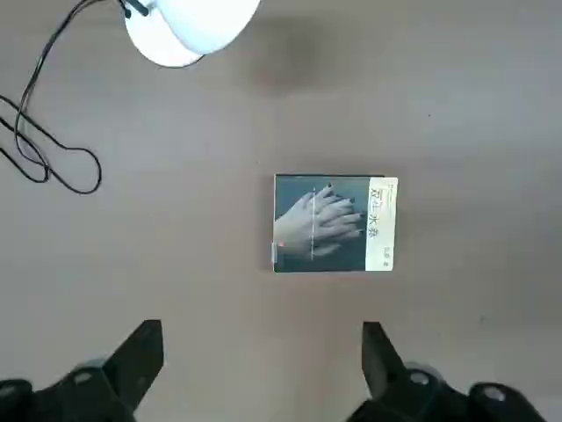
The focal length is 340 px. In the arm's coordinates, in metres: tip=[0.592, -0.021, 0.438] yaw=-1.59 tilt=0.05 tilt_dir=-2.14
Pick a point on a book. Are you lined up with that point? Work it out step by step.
Book: pixel (335, 221)
Spot straight below the gripper: (271, 206)
Offset right in the picture ≈ 0.108 m
Offset up in the picture ≈ -0.026 m
Picture right, in the arm's axes = (cos(yaw), sin(yaw)) = (cos(-1.59), sin(-1.59)) = (-0.019, -1.000)
Picture up, in the arm's axes = (-sin(yaw), cos(yaw)) = (1.000, -0.019)
Move = offset right · picture right + offset up · picture up = 0.108 · (-0.019, -1.000) + (-0.026) · (1.000, -0.019) = (-0.028, -0.108) m
Goal = tip + move = (0.592, -0.021) + (-0.028, -0.108) = (0.564, -0.129) m
Distance to move = √((-0.028)² + (-0.108)²) = 0.112 m
Lined up (within 0.02 m)? 0.112 ≥ 0.02, so no
